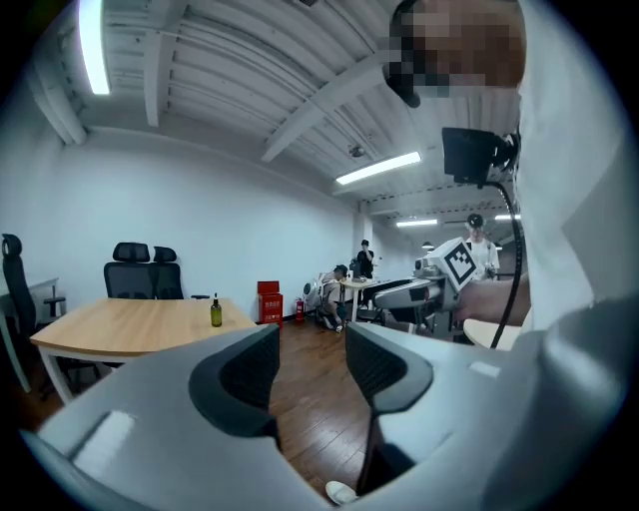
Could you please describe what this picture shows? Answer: A fisheye view from a gripper with two dark fingers shows a white-walled room with a wood floor, office chairs, tables and several people in the background.
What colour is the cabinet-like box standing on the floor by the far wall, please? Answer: It is red.
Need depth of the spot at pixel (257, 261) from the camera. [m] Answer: Its depth is about 2.00 metres.
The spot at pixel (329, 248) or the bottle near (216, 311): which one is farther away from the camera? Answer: the spot at pixel (329, 248)
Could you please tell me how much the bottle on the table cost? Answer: I'm sorry, but the photo doesn't show what the bottle cost.
